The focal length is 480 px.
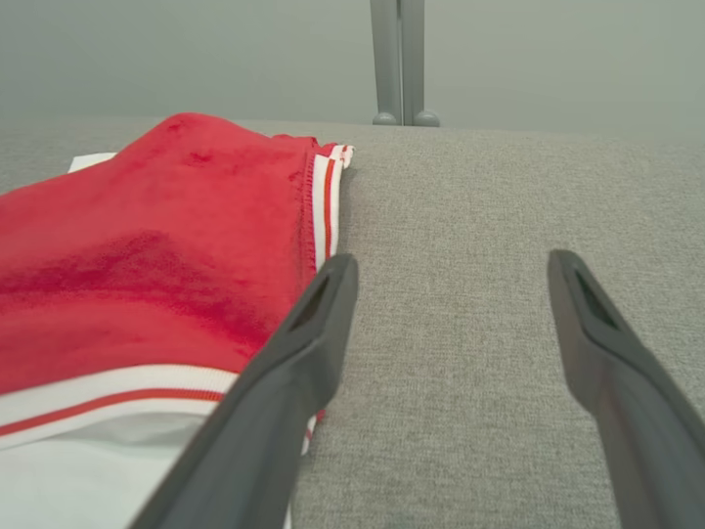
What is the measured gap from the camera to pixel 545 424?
176 millimetres

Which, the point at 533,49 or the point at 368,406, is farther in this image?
the point at 533,49

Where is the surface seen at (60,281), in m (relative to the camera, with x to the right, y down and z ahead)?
(-0.117, 0.006, 0.214)

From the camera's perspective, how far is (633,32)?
581 millimetres

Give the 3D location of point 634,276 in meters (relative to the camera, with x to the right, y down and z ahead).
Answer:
(0.143, 0.007, 0.227)

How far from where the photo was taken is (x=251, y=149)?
0.257 meters

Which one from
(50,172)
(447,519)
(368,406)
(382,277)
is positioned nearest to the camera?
(447,519)

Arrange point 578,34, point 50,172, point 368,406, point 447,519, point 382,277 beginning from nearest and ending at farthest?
point 447,519
point 368,406
point 382,277
point 50,172
point 578,34

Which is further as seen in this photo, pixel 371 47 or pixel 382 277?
pixel 371 47

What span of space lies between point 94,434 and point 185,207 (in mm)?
94

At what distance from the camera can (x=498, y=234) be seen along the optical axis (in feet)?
0.856

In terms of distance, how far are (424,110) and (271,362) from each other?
0.681 metres

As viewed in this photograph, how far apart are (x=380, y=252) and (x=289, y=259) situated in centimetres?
5.8

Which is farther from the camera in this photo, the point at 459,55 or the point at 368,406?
the point at 459,55

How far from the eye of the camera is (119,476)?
0.181 metres

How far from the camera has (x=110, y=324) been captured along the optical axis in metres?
0.196

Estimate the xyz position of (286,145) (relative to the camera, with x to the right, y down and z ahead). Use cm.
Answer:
(-3.5, -6.5, 26.8)

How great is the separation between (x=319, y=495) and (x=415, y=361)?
0.201ft

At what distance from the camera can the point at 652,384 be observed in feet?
0.223

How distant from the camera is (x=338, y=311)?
0.319 feet

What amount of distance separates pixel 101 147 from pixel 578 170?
351 millimetres

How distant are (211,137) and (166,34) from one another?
538 mm

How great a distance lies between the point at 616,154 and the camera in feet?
1.109
